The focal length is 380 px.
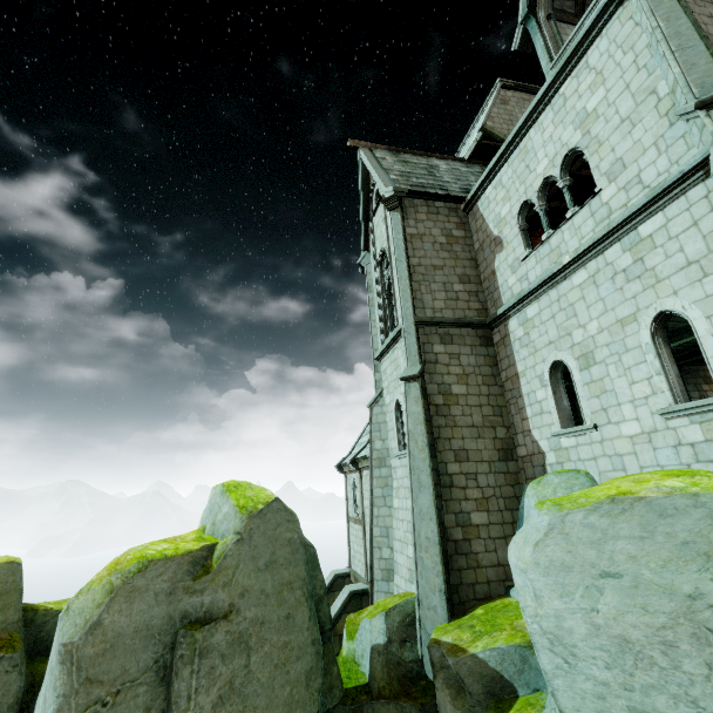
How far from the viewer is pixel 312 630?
23.7 feet

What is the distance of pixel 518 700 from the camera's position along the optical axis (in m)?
6.62

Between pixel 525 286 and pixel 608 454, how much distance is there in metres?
5.40

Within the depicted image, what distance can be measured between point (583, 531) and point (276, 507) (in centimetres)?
561

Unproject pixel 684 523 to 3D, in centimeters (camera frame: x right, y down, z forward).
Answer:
(489, 248, 564)

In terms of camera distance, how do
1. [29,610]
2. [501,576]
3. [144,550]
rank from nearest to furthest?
[144,550], [29,610], [501,576]

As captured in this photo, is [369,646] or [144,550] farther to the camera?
[369,646]

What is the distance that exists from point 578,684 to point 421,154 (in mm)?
19948

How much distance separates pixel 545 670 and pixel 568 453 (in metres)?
5.61

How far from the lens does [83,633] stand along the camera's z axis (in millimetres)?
5328

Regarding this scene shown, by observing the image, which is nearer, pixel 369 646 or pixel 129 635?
pixel 129 635

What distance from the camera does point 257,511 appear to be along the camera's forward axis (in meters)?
7.50

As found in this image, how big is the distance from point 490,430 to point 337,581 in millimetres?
14293

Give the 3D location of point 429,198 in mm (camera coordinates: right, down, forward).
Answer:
(2941, -6320, 14866)

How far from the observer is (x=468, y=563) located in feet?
34.2

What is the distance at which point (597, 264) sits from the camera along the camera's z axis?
9224mm

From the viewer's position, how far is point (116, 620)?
5.60m

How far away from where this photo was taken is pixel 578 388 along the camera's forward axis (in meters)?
9.76

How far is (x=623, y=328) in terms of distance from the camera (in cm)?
855

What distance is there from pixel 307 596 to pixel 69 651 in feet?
12.4

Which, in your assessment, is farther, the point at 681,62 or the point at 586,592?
the point at 681,62

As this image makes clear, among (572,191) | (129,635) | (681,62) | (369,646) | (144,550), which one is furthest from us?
(572,191)

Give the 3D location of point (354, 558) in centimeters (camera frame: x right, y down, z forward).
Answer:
(-8, 1116, 2099)
